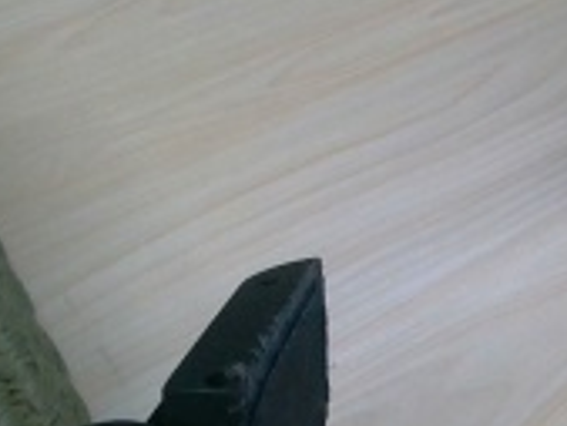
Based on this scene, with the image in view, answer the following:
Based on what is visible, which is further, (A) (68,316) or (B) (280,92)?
(B) (280,92)

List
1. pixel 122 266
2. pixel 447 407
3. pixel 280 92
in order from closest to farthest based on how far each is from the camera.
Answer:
1. pixel 447 407
2. pixel 122 266
3. pixel 280 92

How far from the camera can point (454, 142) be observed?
34.2cm

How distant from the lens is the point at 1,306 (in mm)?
221

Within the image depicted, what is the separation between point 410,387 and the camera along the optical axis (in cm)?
27.4

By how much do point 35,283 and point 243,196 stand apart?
8.7 cm

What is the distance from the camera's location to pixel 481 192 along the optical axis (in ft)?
1.066

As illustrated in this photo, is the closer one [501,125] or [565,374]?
[565,374]

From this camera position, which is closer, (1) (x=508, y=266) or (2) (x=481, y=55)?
(1) (x=508, y=266)

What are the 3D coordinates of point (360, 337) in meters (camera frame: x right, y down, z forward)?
(0.031, 0.049, 0.287)

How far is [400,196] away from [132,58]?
0.477ft

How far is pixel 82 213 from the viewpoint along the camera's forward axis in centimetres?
32.6

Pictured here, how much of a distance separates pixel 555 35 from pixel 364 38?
105 millimetres

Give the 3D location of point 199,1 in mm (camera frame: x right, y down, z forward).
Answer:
(-39, -107, 399)

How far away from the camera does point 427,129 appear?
347mm

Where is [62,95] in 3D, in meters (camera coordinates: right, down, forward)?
(-0.095, -0.052, 0.363)

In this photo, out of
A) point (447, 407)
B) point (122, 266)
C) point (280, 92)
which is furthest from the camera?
point (280, 92)

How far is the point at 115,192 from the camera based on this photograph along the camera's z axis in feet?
1.085

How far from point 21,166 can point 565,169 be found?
24.0cm

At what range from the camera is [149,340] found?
29.1 centimetres

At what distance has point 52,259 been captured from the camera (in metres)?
0.313

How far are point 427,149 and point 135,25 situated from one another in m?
0.157
